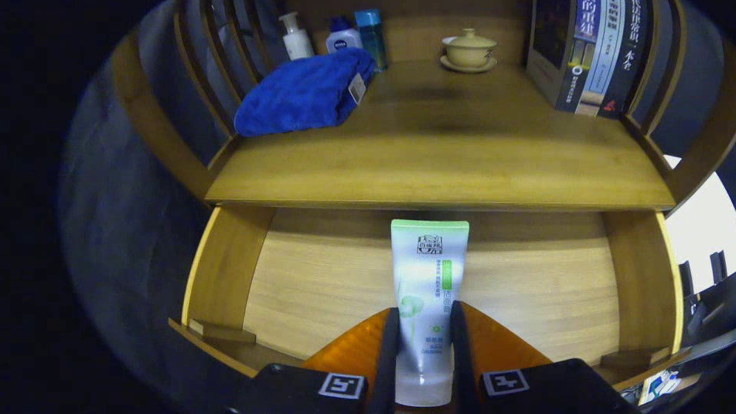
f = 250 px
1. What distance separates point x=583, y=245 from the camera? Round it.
Approximately 25 cm
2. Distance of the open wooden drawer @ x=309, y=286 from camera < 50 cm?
Yes
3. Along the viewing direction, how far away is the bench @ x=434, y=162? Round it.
Approximately 23 cm
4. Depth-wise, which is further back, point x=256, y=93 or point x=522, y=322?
Point x=256, y=93
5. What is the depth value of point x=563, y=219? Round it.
Approximately 28 cm
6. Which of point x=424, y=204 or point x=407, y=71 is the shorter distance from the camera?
Point x=424, y=204
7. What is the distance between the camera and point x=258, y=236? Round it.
Approximately 37 cm
